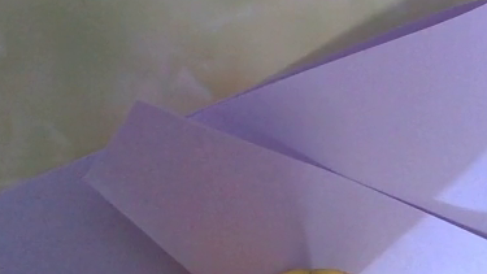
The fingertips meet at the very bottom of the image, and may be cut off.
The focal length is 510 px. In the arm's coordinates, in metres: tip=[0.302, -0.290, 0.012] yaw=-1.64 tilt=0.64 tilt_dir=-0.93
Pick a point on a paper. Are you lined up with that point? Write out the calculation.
Paper: pixel (243, 214)
Going straight down, the gripper lands at: (311, 264)
Gap right in the image ≈ -0.014 m
Gap up in the image ≈ 0.013 m
Image right, in the arm's axes = (cos(yaw), sin(yaw)) = (cos(-1.64), sin(-1.64)) = (-0.069, -0.998)
Image up, in the arm's axes = (-sin(yaw), cos(yaw)) = (0.998, -0.069)
Move = gap right * image right + gap up * image up = -0.014 * (-0.069, -0.998) + 0.013 * (0.998, -0.069) = (0.014, 0.013) m
Target = tip + move = (0.302, -0.290) + (0.014, 0.013) = (0.316, -0.277) m
Distance to move = sqrt(0.014^2 + 0.013^2) = 0.019 m
Lined up (within 0.02 m)? 0.019 < 0.02, so yes
